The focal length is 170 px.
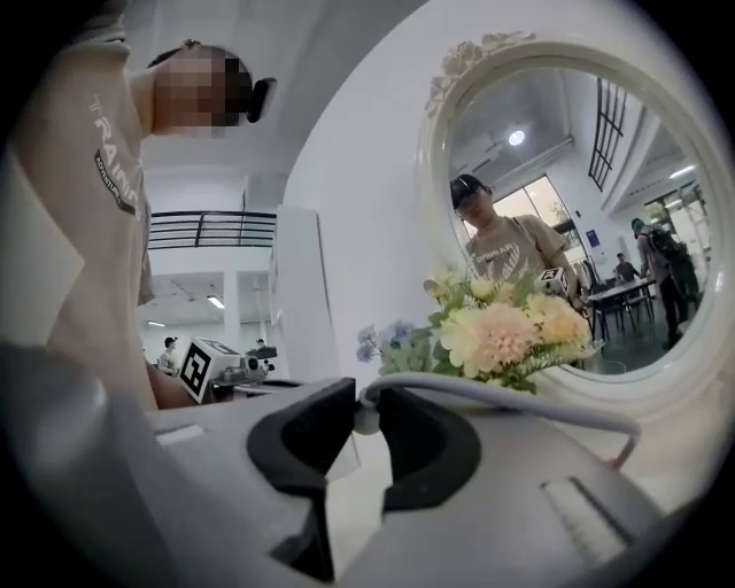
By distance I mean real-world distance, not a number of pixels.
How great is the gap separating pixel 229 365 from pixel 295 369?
665mm

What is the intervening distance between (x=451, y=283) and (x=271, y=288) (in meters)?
1.592

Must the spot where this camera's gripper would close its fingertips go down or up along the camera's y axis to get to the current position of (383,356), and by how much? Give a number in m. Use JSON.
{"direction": "down", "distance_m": 0.083}

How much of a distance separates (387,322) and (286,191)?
132.76 inches

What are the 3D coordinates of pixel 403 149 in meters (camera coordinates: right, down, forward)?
(0.099, -0.398, 0.397)

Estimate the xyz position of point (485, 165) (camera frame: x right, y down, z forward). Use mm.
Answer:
(216, -235, 241)

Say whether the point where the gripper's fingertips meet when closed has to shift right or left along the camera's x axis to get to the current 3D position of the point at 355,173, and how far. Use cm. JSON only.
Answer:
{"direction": "left", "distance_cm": 4.4}

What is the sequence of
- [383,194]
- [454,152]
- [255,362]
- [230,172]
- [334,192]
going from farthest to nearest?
1. [230,172]
2. [334,192]
3. [383,194]
4. [454,152]
5. [255,362]

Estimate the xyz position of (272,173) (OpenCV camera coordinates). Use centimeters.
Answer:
(-223.3, -280.3, 331.0)

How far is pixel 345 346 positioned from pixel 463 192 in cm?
74.1

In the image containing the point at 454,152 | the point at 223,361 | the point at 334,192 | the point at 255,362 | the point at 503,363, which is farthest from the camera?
the point at 334,192

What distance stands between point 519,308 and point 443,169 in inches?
12.14

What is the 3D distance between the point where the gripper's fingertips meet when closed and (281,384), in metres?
0.178

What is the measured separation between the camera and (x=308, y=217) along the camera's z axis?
3.416ft

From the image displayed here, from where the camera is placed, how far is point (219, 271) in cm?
258.5

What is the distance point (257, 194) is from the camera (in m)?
3.346

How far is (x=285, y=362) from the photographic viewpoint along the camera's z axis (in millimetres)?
774

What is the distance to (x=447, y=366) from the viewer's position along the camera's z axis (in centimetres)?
20.3

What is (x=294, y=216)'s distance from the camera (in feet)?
3.268

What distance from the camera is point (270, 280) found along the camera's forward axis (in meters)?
1.498

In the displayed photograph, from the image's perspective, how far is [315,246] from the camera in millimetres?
1012

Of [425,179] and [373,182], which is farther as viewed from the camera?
[373,182]

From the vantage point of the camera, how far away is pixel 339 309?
83.0cm

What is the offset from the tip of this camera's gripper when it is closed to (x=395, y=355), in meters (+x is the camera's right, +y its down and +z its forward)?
(0.060, 0.066, 0.212)

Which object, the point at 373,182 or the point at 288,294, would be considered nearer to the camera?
the point at 373,182

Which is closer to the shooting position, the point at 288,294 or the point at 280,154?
the point at 288,294

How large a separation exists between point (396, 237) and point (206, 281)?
409.8 centimetres
